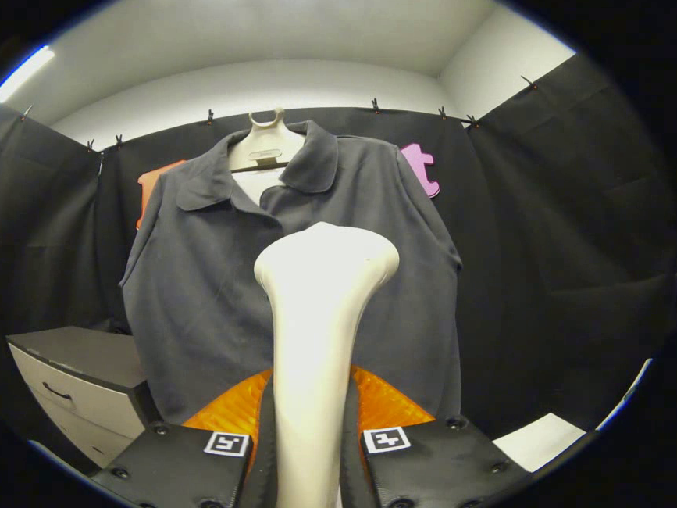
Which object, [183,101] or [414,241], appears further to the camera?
[183,101]

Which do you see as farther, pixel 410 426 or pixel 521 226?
pixel 521 226

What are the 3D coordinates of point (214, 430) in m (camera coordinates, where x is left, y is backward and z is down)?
(0.043, -0.064, 0.075)

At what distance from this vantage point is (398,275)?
0.303 m

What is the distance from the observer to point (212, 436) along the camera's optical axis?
5.5 centimetres

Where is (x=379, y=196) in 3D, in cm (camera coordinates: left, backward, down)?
(-5.6, -33.0, -8.7)

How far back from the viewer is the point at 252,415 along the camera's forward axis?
0.079 metres

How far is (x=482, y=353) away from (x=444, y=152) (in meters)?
1.069

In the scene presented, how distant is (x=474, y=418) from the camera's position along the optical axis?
820 mm

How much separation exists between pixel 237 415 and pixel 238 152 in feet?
1.308

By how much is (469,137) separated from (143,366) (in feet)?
5.593

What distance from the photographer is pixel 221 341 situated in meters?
0.269

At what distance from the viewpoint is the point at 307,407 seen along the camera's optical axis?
0.089 m

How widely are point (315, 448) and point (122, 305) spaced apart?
1.311m

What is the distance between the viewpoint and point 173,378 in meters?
0.243

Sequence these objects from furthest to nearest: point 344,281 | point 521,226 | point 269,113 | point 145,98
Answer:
point 145,98 → point 269,113 → point 521,226 → point 344,281

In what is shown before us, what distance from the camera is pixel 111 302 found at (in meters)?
0.858
